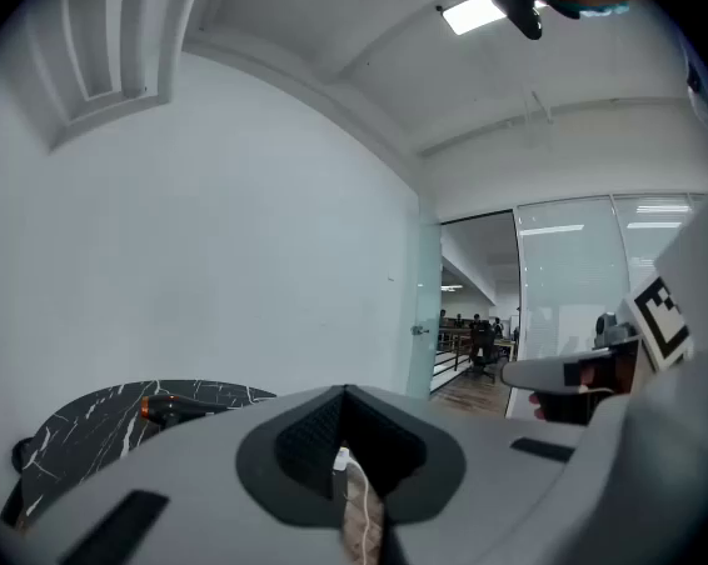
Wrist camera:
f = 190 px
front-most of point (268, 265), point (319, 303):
Point (268, 265).
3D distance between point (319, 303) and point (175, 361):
763 millimetres.
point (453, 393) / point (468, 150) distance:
3468 millimetres.
